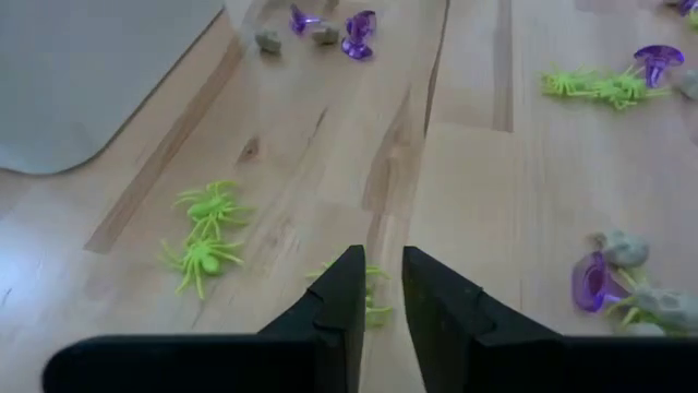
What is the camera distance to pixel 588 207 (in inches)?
5.85

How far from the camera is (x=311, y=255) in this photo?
138mm

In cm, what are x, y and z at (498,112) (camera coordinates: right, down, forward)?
(7.5, -4.5, 18.1)

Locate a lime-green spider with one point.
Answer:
(372,309)

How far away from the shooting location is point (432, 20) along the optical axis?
0.752 ft

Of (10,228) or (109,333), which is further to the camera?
(10,228)

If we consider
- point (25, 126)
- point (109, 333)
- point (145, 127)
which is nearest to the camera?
point (109, 333)

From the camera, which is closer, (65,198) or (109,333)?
(109,333)

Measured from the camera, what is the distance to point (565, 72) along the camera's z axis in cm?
19.8

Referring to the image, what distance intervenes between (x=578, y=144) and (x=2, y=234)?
258mm

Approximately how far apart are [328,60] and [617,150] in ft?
0.514

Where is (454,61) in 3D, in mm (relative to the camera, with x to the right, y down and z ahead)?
(59, -80, 205)

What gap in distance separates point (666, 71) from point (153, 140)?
0.921 feet

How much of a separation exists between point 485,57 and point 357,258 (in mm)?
167

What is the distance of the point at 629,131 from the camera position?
173mm

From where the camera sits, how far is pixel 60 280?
134 millimetres

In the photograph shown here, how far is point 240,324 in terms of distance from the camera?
0.407 feet

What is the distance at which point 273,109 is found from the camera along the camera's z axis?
7.26 inches
